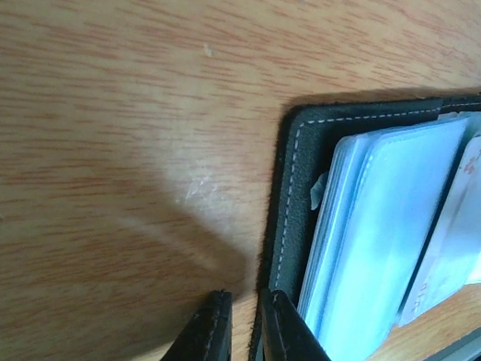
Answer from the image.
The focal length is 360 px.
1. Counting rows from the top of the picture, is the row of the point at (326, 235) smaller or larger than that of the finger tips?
smaller
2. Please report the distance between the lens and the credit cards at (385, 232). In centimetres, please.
10.7
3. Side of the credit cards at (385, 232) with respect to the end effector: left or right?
right
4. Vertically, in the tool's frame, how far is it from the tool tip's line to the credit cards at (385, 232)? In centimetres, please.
1.2 up
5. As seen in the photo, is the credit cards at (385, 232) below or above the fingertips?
above
